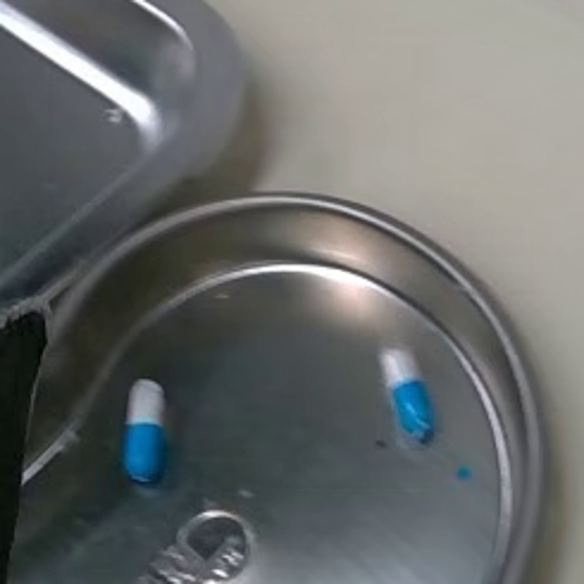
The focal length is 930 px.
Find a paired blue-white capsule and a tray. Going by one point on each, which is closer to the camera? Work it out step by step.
Paired blue-white capsule: pixel (146, 401), depth ≈ 20.1 cm
Tray: pixel (82, 82), depth ≈ 26.9 cm
Depths: 20.1 < 26.9
Closer to the camera: paired blue-white capsule
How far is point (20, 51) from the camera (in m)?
0.280
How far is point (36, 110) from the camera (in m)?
0.264
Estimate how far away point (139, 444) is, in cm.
19.4
